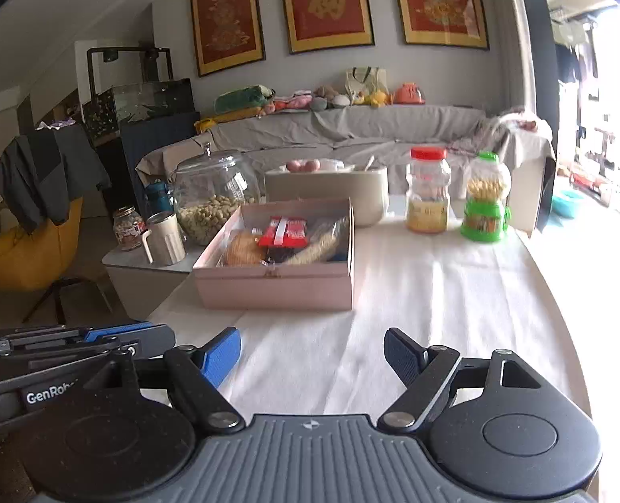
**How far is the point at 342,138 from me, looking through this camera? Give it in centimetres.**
I'd estimate 204.1 cm.

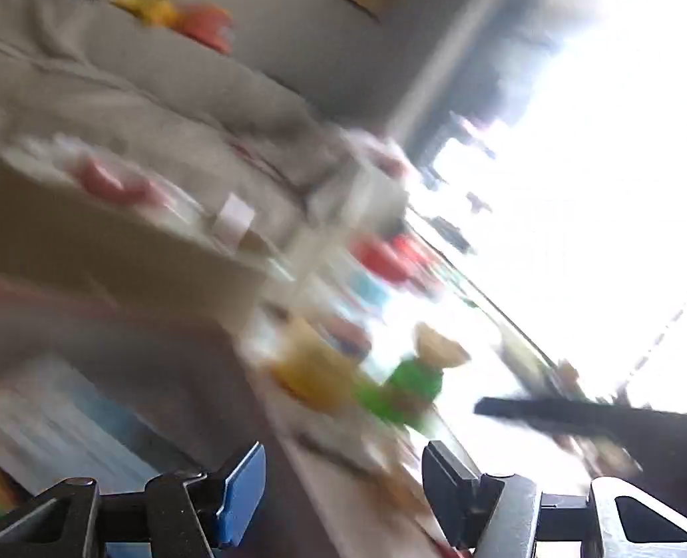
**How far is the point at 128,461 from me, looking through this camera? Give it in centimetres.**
I'd estimate 21.3 cm.

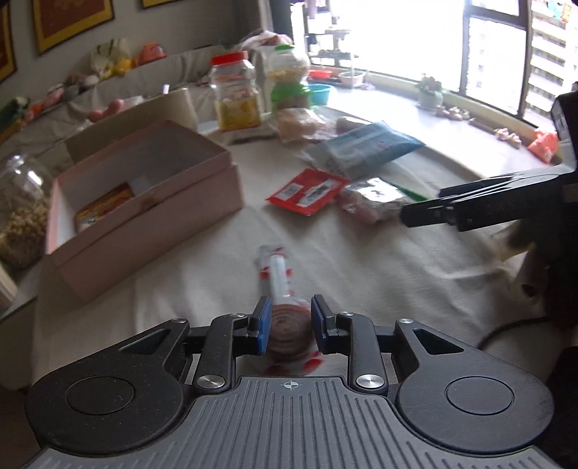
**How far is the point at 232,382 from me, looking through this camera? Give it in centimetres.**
I'd estimate 6.1 cm.

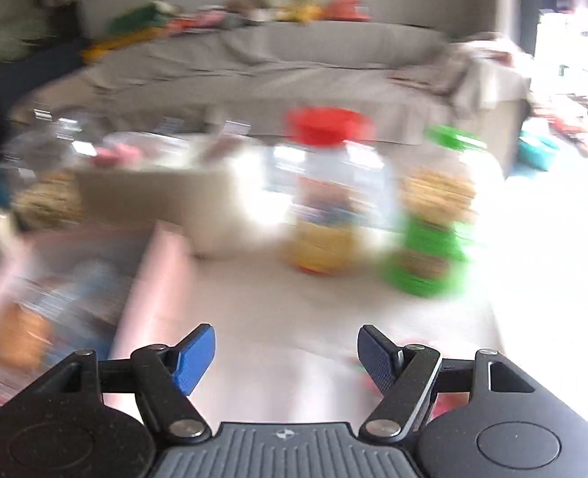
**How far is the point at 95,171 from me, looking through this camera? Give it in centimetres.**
I'd estimate 30.5 cm.

